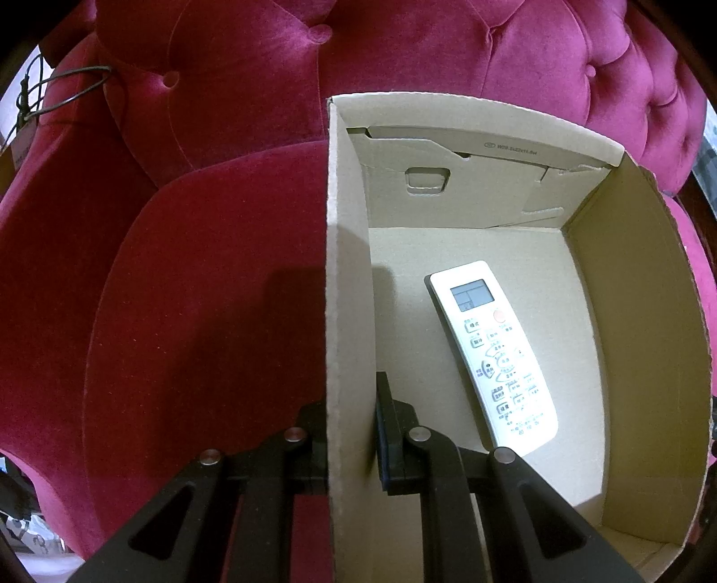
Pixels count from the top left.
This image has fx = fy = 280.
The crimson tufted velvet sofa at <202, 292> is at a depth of 20.7 cm.
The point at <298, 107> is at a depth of 24.5 cm.
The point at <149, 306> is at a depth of 20.8 cm.
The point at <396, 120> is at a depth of 12.1 cm.
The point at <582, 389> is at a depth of 15.3 cm.
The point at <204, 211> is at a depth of 24.9 cm.
